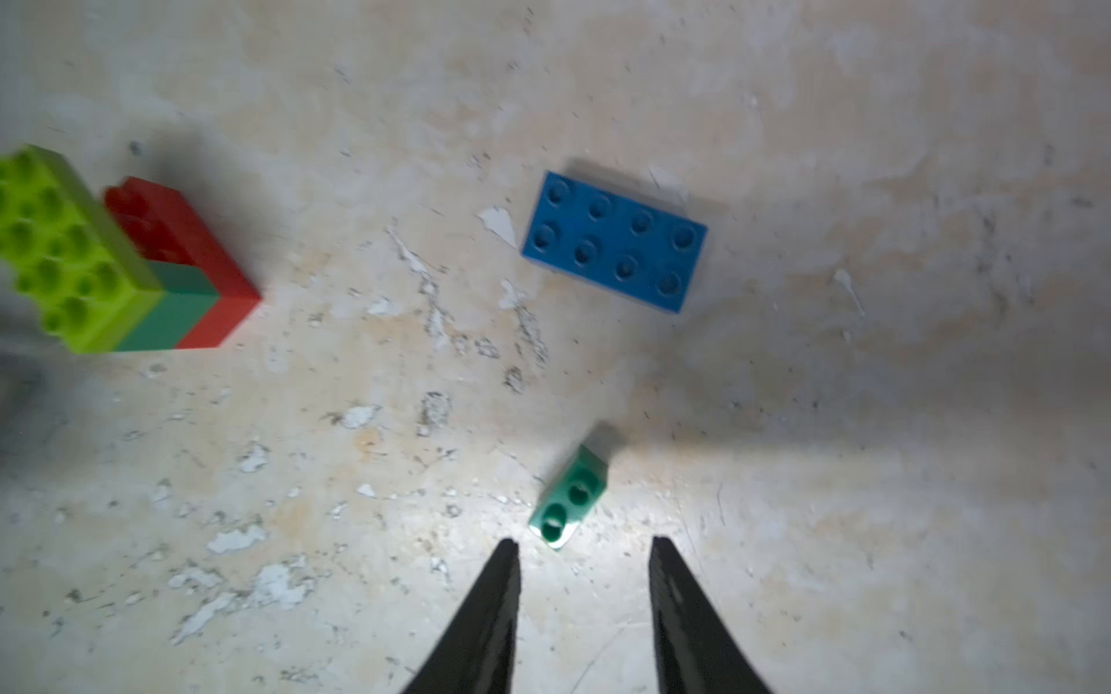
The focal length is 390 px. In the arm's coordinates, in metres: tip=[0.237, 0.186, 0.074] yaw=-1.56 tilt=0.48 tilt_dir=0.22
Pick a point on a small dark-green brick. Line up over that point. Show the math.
Small dark-green brick: pixel (567, 497)
Going straight down, the gripper lands at: (589, 486)
Gap right in the image ~ -0.008 m
Gap up in the image ~ -0.004 m
Image right, in the arm's axes = (cos(yaw), sin(yaw)) = (cos(-1.56), sin(-1.56)) = (0.011, -1.000)
Image up, in the arm's axes = (-sin(yaw), cos(yaw)) = (1.000, 0.011)
Move = gap right * image right + gap up * image up = -0.008 * (0.011, -1.000) + (-0.004) * (1.000, 0.011) = (-0.004, 0.008) m
Target = tip + move = (0.237, 0.186) + (-0.004, 0.008) = (0.233, 0.194) m
Length of the move = sqrt((-0.004)**2 + 0.008**2) = 0.009 m
Lined up before the move (within 0.02 m)? 0.009 < 0.02, so yes
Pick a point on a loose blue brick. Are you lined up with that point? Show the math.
Loose blue brick: pixel (613, 239)
Going straight down, the gripper lands at: (589, 486)
Gap right in the image ~ 0.009 m
Gap up in the image ~ 0.084 m
Image right, in the arm's axes = (cos(yaw), sin(yaw)) = (cos(-1.56), sin(-1.56)) = (0.011, -1.000)
Image up, in the arm's axes = (-sin(yaw), cos(yaw)) = (1.000, 0.011)
Move = gap right * image right + gap up * image up = 0.009 * (0.011, -1.000) + 0.084 * (1.000, 0.011) = (0.084, -0.008) m
Target = tip + move = (0.237, 0.186) + (0.084, -0.008) = (0.321, 0.178) m
Length of the move = sqrt(0.084**2 + (-0.008)**2) = 0.084 m
Lined up (within 0.02 m)? 0.084 >= 0.02, so no
